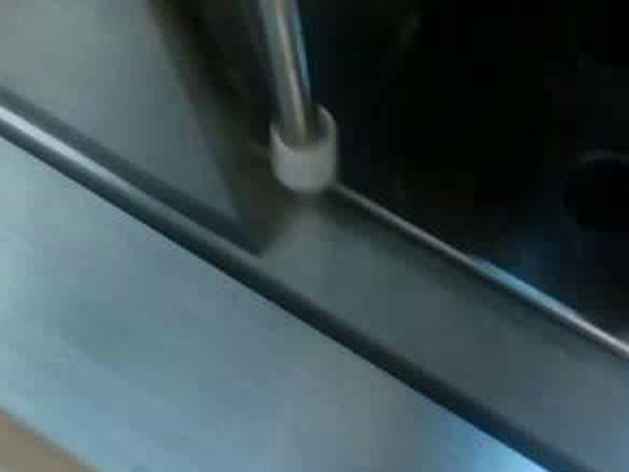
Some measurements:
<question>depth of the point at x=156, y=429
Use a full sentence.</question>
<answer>Along the camera's viewing axis, the point at x=156, y=429 is 27.0 centimeters out.</answer>
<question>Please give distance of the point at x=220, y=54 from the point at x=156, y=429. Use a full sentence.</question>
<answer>A straight line from the point at x=220, y=54 to the point at x=156, y=429 would be 8.1 centimeters long.</answer>
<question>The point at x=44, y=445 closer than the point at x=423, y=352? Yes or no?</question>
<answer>No</answer>
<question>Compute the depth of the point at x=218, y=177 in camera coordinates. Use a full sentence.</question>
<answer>The point at x=218, y=177 has a depth from the camera of 26.8 centimeters.</answer>
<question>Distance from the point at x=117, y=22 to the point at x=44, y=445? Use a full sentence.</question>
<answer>A straight line from the point at x=44, y=445 to the point at x=117, y=22 would be 12.9 centimeters long.</answer>
